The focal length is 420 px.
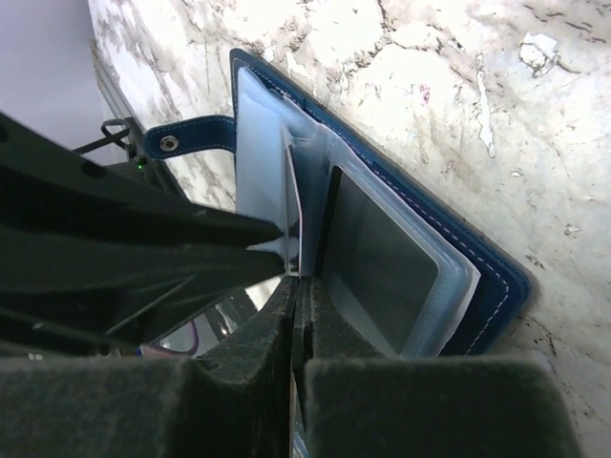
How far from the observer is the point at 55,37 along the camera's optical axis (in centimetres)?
56.6

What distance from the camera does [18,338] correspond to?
0.525ft

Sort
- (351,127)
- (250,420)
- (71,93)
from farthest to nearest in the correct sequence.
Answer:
1. (71,93)
2. (351,127)
3. (250,420)

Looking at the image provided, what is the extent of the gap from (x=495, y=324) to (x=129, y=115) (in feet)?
1.619

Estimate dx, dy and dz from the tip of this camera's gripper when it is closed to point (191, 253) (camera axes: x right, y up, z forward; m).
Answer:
(-0.043, 0.010, 0.013)

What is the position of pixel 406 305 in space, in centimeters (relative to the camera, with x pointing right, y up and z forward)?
(3.3, -2.5, 13.3)

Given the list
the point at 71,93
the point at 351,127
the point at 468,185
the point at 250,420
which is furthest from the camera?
the point at 71,93

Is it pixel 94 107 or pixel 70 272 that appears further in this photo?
pixel 94 107

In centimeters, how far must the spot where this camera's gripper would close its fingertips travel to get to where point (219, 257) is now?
3.8

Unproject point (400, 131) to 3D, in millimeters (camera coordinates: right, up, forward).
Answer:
(29, 29, 123)

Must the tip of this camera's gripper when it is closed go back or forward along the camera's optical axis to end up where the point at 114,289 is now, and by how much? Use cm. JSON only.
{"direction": "forward", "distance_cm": 2.4}

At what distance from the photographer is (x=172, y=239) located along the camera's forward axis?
0.588ft

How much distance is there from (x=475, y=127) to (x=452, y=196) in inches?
0.79

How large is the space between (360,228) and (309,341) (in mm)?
66

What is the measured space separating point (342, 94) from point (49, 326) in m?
0.139

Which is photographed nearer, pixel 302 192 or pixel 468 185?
pixel 468 185

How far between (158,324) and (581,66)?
0.598ft

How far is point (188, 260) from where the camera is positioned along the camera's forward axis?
160mm

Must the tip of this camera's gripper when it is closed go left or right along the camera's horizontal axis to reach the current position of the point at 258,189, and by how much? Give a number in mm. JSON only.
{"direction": "left", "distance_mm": 22}

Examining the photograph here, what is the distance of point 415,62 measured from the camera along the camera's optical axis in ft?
0.364

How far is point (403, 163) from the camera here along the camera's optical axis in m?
0.126

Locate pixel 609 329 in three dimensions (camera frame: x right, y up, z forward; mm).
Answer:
(65, -22, 85)

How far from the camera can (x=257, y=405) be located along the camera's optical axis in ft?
0.158

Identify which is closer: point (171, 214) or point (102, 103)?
point (171, 214)

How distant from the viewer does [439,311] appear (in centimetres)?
12.0

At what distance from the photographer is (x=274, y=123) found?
0.574 ft
